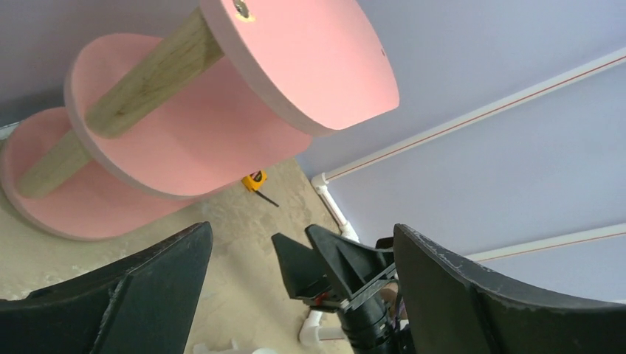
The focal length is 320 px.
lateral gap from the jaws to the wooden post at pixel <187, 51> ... 2.9 in left
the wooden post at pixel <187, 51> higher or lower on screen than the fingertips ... higher
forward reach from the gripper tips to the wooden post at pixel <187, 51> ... 4.3 in
